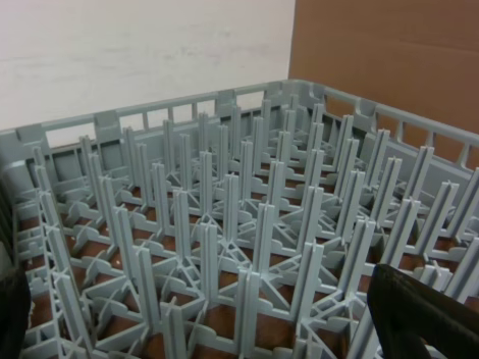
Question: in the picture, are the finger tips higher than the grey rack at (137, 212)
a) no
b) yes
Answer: a

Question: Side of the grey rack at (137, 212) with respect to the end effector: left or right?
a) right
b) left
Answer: b

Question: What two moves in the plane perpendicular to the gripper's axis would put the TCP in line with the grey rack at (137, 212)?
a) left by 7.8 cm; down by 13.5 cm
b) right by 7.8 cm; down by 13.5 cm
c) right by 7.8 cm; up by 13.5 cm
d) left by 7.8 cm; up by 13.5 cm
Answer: a

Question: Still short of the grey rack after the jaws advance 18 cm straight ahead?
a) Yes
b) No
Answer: a

